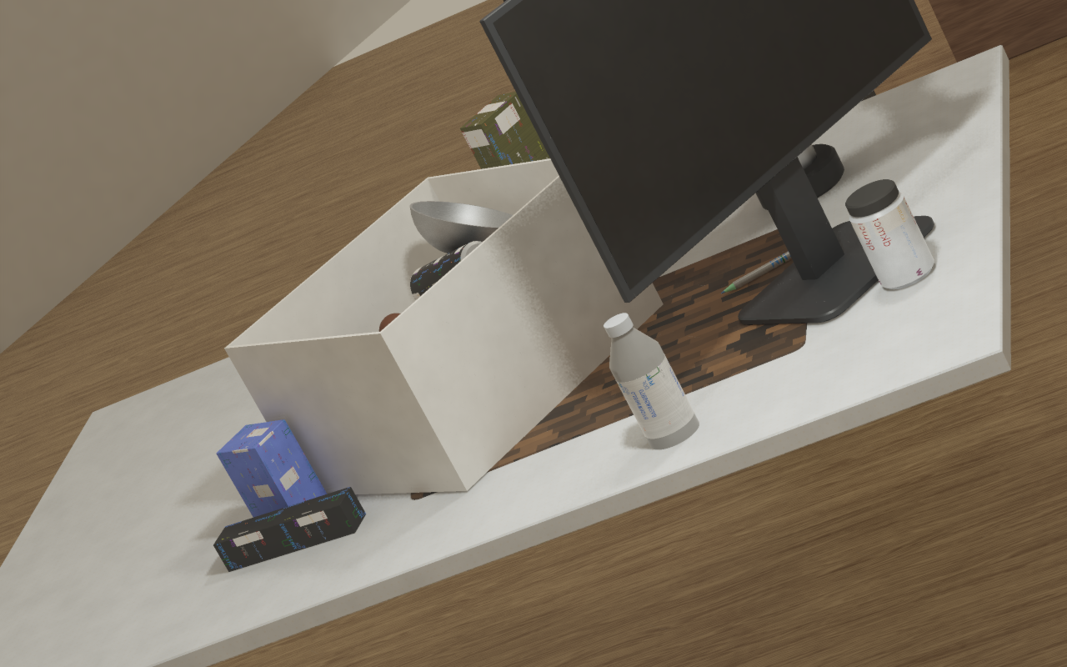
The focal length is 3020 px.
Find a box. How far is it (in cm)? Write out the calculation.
Pixel: (269, 468)
Endpoints: (244, 426), (289, 505)
Span in pixels = sqrt((289 - 244)^2 + (505 - 426)^2) = 91 px
Physical span ≈ 11.6 cm
Depth = focal length * physical span / span in pixels = 3020 * 11.6 / 91 = 385.0 cm
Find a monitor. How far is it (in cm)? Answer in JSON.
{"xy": [704, 124], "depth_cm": 343.6}
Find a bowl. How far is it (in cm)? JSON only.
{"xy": [454, 223], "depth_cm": 366.8}
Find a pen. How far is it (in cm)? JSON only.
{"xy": [758, 272], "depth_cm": 367.2}
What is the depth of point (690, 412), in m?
3.362
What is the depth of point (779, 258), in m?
3.675
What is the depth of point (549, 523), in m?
3.346
